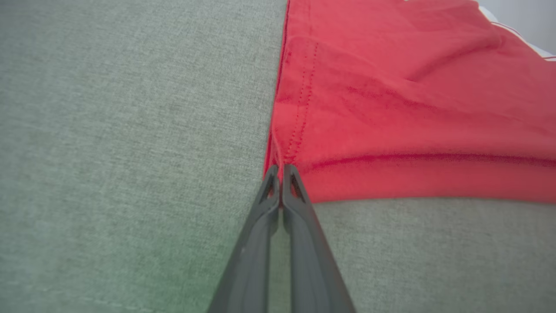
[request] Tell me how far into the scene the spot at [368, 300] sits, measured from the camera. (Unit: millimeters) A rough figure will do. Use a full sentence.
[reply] The spot at [368, 300] lies at roughly 95 millimetres from the camera.
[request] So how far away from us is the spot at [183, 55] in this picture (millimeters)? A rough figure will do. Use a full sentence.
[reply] The distance from the camera to the spot at [183, 55] comes out to 124 millimetres.
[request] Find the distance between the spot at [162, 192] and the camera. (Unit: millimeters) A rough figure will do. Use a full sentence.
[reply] Along the camera's viewing axis, the spot at [162, 192] is 95 millimetres out.
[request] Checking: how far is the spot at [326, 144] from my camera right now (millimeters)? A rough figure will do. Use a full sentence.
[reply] The depth of the spot at [326, 144] is 118 millimetres.
